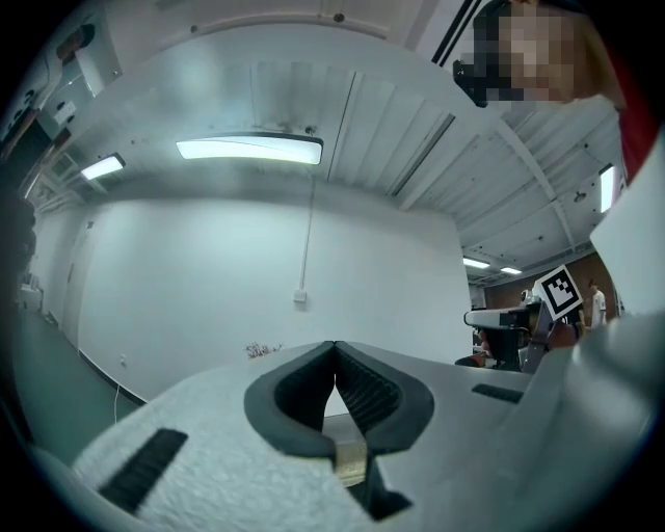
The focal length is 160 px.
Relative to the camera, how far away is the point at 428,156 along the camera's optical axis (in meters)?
1.20

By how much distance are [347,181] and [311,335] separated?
1.64 metres

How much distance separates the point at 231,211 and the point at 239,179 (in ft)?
1.51

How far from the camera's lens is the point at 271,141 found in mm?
877

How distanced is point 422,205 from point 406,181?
51.3 centimetres

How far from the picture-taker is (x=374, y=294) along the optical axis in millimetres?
1344

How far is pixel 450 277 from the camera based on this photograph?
158.4cm

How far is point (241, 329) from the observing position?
1055 mm

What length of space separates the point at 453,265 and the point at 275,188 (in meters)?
2.26

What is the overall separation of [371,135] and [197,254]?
1873 mm

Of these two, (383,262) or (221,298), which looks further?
(383,262)

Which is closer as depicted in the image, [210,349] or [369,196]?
[210,349]

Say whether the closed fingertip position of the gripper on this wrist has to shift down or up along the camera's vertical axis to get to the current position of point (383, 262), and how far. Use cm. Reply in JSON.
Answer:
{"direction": "up", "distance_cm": 7.6}

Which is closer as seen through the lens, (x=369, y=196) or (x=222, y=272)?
(x=222, y=272)

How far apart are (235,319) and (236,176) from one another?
1545 mm

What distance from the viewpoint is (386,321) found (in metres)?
1.28

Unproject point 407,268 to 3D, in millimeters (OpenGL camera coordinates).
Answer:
(766, -40, -1498)

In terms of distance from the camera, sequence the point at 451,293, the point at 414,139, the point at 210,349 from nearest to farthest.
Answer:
the point at 210,349 < the point at 414,139 < the point at 451,293

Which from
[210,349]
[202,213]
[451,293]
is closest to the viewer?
[210,349]

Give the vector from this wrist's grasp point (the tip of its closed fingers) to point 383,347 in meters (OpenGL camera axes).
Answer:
(0.433, -0.657, -1.101)

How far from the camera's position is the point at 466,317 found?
0.705 feet

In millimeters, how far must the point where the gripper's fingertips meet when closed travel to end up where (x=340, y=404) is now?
840

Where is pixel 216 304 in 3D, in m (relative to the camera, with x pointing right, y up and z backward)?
(-0.929, -0.325, -1.071)

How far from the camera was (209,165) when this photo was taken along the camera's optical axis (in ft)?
4.58

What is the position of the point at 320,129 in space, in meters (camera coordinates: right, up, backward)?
(-0.101, 1.168, -1.099)

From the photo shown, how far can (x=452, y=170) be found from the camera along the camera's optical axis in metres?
1.31

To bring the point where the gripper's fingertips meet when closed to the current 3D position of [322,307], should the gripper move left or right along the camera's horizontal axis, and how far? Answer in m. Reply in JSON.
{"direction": "left", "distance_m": 0.086}
